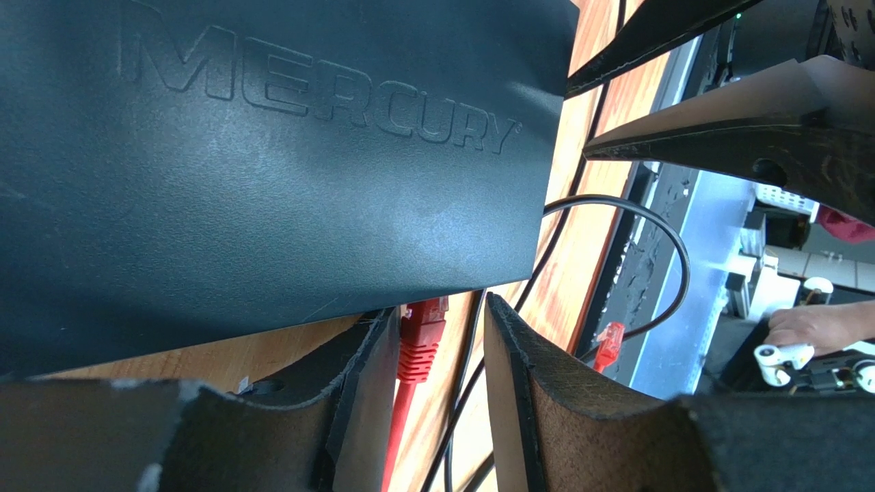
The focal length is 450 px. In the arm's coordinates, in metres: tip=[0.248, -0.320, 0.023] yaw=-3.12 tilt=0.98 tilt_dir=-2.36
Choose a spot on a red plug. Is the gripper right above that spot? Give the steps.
Red plug: pixel (424, 330)
Where the gripper would land: (441, 306)
Offset right in the image ≈ -0.009 m
Offset up in the image ≈ -0.005 m
Image right, in the arm's axes = (cos(yaw), sin(yaw)) = (cos(-3.12), sin(-3.12)) = (-1.000, -0.022)
Image up, in the arm's axes = (-sin(yaw), cos(yaw)) = (0.022, -1.000)
Move = offset right × image right + offset up × image up = -0.009 × (-1.000, -0.022) + (-0.005) × (0.022, -1.000) = (0.009, 0.005) m
New position = tip + move = (0.248, -0.320) + (0.009, 0.005) = (0.257, -0.315) m
Distance to move = √(0.009² + 0.005²) = 0.010 m
Lined up (within 0.02 m)? 0.010 < 0.02, so yes
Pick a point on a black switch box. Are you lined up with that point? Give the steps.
Black switch box: pixel (256, 174)
Where the gripper would land: (441, 306)
Offset right in the image ≈ -0.064 m
Offset up in the image ≈ 0.049 m
Image right, in the arm's axes = (cos(yaw), sin(yaw)) = (cos(-3.12), sin(-3.12)) = (-1.000, -0.022)
Image up, in the arm's axes = (-sin(yaw), cos(yaw)) = (0.022, -1.000)
Move = offset right × image right + offset up × image up = -0.064 × (-1.000, -0.022) + 0.049 × (0.022, -1.000) = (0.065, -0.048) m
New position = tip + move = (0.248, -0.320) + (0.065, -0.048) = (0.313, -0.368) m
Distance to move = √(0.065² + (-0.048)²) = 0.081 m
Lined up (within 0.02 m)? 0.081 ≥ 0.02, so no
